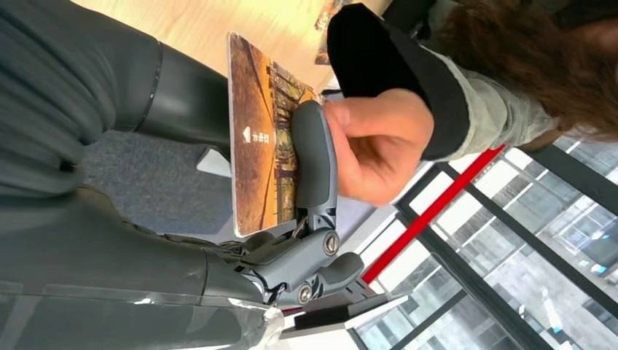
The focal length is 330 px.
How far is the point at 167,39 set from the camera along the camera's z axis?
462 mm

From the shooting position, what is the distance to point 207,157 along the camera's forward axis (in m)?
1.570

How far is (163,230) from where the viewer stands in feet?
5.996
